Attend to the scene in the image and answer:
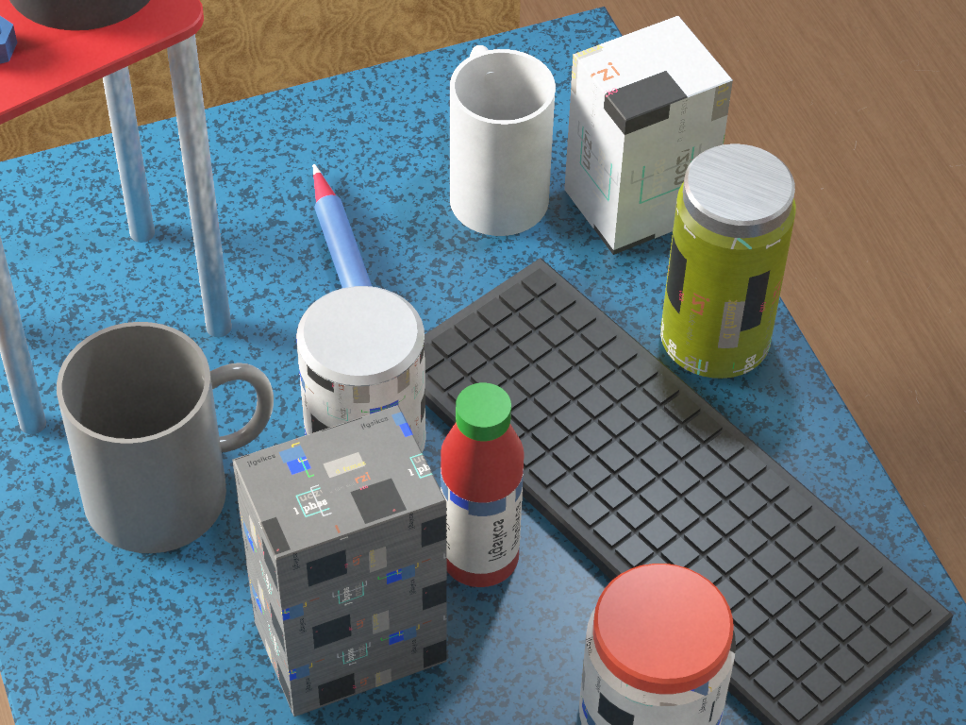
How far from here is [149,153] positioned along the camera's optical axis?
1478 millimetres

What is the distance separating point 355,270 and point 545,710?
332mm

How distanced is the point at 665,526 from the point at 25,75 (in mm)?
451

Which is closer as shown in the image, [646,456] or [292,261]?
[646,456]

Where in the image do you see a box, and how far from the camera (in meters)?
[641, 128], 1.339 meters

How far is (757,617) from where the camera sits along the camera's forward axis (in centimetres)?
123.6

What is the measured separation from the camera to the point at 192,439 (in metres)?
1.215

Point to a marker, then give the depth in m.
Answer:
(339, 235), 1.409 m

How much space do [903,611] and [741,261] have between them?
0.224 meters

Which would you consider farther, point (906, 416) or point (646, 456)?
point (906, 416)

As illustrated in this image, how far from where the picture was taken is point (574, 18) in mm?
1566

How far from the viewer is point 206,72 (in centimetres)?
173.5

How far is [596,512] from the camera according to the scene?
4.199 ft

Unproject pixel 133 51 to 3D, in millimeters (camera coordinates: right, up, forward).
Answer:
(-188, 167, 1153)

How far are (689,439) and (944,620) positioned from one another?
0.188 m

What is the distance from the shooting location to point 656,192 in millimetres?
1397

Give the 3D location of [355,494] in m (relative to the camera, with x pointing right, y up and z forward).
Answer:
(-0.066, -0.068, 1.107)

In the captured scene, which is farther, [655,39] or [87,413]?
[655,39]

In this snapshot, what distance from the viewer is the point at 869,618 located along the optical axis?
123.7 cm
